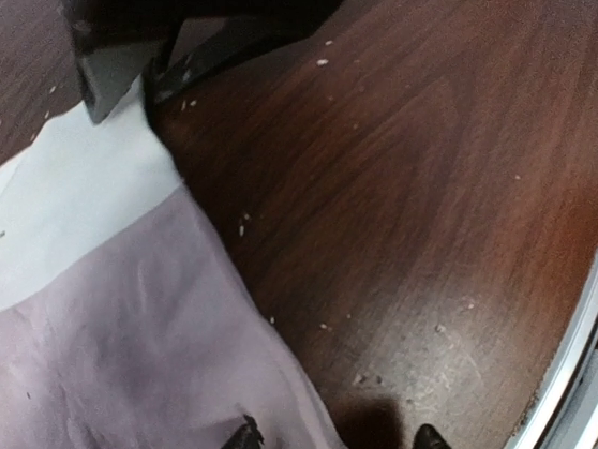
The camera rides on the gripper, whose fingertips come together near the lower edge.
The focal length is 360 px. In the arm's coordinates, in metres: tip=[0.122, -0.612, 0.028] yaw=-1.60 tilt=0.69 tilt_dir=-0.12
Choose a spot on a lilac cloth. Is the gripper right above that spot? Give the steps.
Lilac cloth: at (109, 364)
Where the gripper would land: (335, 434)
Offset right in the image ≈ -0.079 m
Offset up in the image ≈ 0.017 m
Image right, in the arm's axes = (cos(yaw), sin(yaw)) = (cos(-1.60), sin(-1.60)) = (-0.029, -1.000)
Image up, in the arm's axes = (-sin(yaw), cos(yaw)) = (1.000, -0.029)
Move = offset right · image right + offset up · image up = -0.079 · (-0.029, -1.000) + 0.017 · (1.000, -0.029) = (0.019, 0.079) m
Target = tip + move = (0.122, -0.612) + (0.019, 0.079) = (0.141, -0.533) m
Length of the move = √(0.019² + 0.079²) = 0.081 m
Lined up (within 0.02 m)? 0.081 ≥ 0.02, so no
